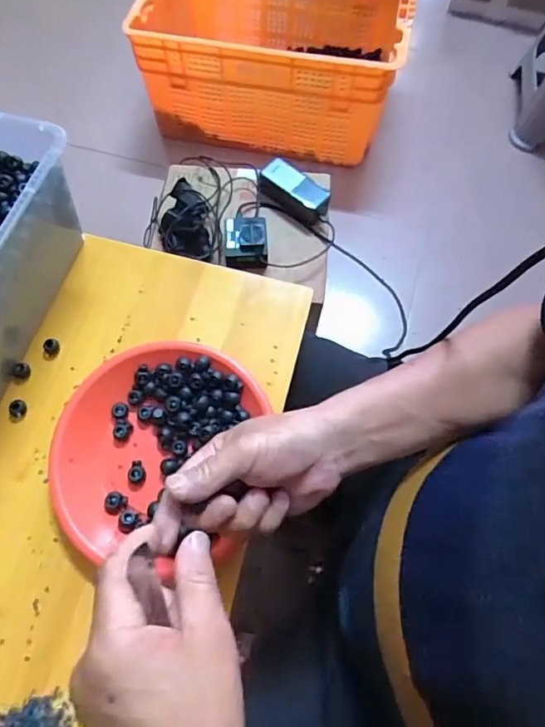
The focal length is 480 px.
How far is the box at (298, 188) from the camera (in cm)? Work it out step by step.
Edge pixels: (261, 169), (325, 214)
Physical span ≈ 14.1 cm
Span in pixels = √((325 − 261)² + (214 − 169)²) = 78 px
Depth = focal length × physical span ÷ span in pixels = 480 × 14.1 ÷ 78 = 86.8 cm
